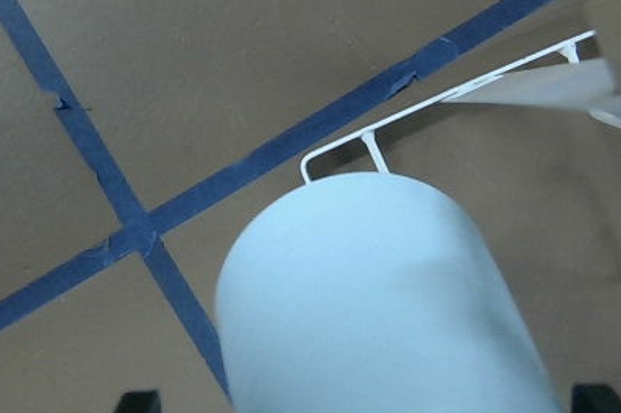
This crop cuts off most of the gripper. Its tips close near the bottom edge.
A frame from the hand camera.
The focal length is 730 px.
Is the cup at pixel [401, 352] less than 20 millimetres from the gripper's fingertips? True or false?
false
